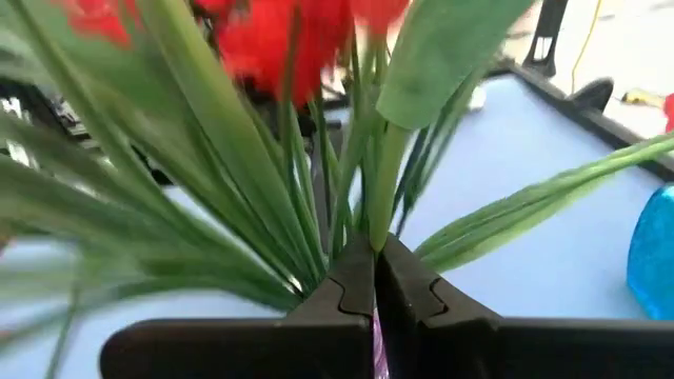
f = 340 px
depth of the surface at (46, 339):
28.8 cm
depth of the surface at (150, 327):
3.4 cm
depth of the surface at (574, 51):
268.1 cm
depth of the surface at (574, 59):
258.8 cm
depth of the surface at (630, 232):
31.4 cm
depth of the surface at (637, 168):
37.5 cm
